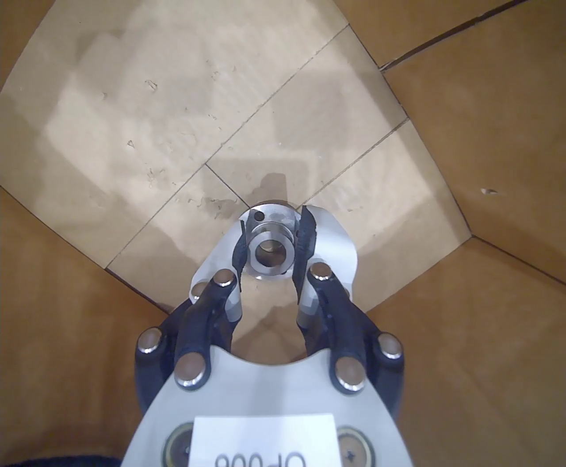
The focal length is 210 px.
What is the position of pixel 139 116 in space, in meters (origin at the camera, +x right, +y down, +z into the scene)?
(-0.075, -0.060, 0.114)

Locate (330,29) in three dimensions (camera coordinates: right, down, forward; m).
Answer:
(0.029, -0.102, 0.104)

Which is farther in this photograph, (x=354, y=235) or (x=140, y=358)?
(x=354, y=235)

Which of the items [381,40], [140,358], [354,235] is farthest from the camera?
[354,235]

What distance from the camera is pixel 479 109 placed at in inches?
3.04

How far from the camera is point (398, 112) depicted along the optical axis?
12.0cm

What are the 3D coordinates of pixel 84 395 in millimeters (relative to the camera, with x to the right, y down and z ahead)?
(-94, 84, 95)

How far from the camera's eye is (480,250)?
0.468 feet

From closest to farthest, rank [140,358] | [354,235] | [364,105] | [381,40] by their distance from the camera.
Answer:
[140,358] → [381,40] → [364,105] → [354,235]

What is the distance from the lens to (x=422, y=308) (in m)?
0.147

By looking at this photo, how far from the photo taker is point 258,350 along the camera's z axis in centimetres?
18.8

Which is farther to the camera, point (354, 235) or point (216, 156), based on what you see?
point (354, 235)

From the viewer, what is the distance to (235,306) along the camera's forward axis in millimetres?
85

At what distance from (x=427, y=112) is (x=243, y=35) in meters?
0.102

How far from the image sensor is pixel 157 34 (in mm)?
100

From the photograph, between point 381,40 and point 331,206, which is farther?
point 331,206

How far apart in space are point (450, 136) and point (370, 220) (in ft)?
0.213

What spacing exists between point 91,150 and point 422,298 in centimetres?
23.9

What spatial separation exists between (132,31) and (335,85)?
10.8 cm

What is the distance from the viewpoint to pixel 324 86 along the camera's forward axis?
11.4 centimetres

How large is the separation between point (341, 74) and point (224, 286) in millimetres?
125

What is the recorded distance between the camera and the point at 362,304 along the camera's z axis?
0.173m

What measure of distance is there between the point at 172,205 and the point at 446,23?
0.155 m
